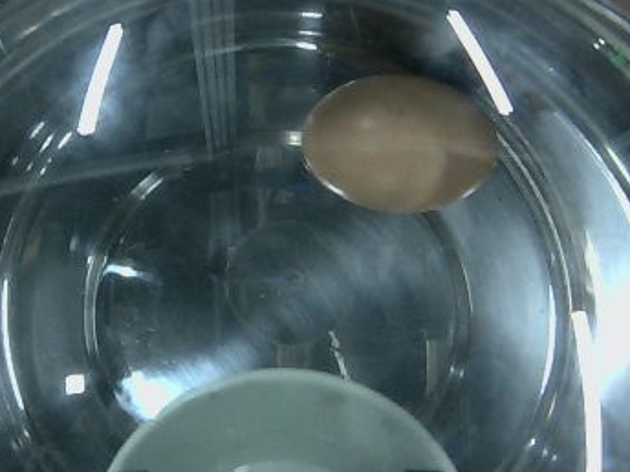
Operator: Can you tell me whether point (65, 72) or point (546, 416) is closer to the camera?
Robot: point (65, 72)
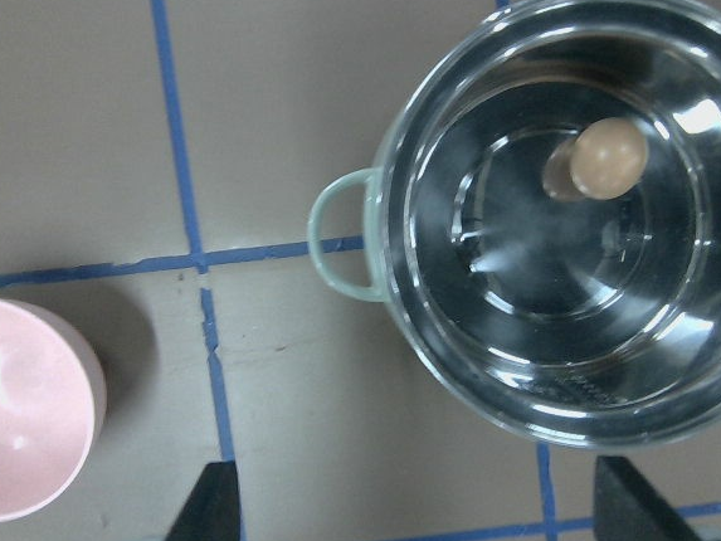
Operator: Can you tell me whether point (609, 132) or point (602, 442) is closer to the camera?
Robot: point (602, 442)
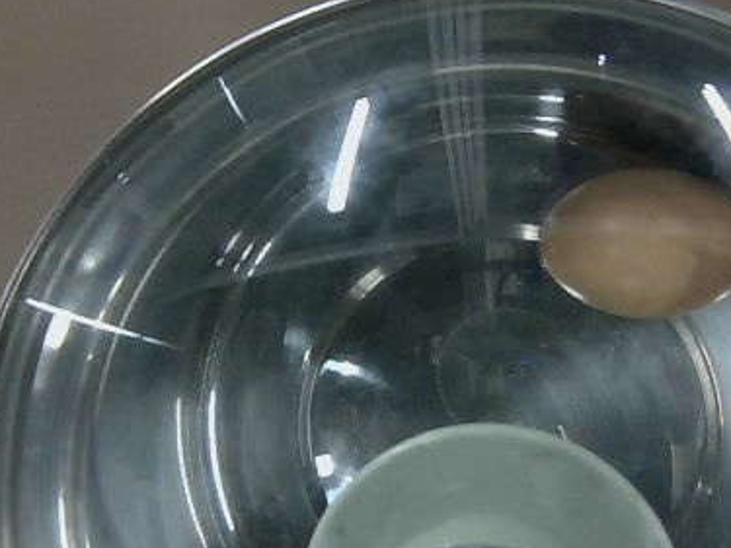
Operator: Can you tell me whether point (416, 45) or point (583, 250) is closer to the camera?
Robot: point (416, 45)
